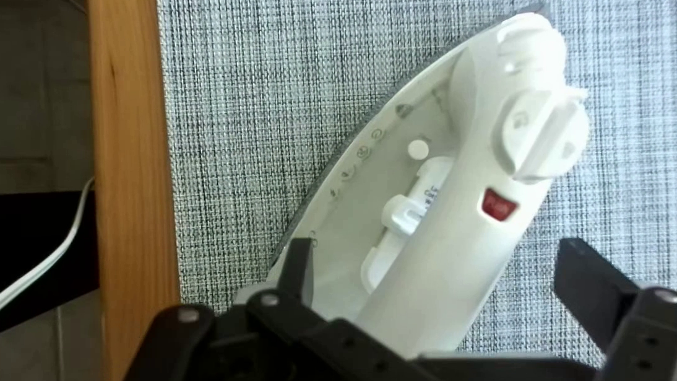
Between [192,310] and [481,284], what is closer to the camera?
[192,310]

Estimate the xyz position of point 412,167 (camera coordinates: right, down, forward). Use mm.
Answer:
(36, -11, 221)

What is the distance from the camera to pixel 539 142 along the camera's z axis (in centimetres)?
14.9

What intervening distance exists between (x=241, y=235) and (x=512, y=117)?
0.163 meters

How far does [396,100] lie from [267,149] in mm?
79

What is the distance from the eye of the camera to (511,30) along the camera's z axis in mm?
188

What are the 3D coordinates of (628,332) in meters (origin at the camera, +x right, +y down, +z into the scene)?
(0.060, 0.030, 0.092)

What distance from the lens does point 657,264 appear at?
265 millimetres

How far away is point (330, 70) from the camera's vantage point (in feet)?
0.832

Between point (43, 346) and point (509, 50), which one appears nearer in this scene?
point (509, 50)

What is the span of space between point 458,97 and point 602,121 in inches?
4.59

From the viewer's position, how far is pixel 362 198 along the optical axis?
0.224m

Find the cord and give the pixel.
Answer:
(15, 287)

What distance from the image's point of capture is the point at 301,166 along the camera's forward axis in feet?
0.843

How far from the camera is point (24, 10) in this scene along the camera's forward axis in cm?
80.9

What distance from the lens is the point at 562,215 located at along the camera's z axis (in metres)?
0.263

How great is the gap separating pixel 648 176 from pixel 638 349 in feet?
0.708

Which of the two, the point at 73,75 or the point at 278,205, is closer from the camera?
the point at 278,205
